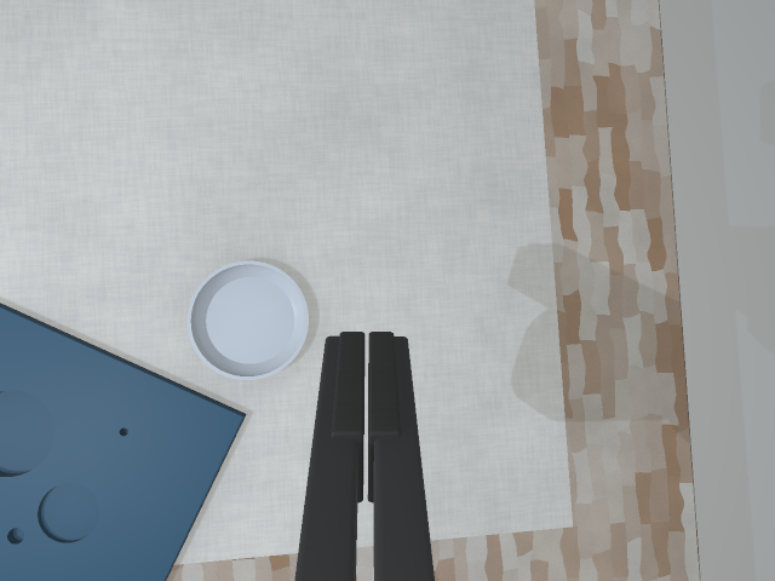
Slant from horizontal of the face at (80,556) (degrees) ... 0
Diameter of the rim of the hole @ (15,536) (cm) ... 0.8
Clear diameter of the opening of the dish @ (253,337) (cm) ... 6.0
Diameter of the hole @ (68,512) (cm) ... 3.0
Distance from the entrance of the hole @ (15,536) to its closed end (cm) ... 0.5
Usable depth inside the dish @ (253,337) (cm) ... 0.7
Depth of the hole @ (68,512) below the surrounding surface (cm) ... 0.3
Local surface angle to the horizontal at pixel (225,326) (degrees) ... 0
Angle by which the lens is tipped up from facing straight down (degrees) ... 6
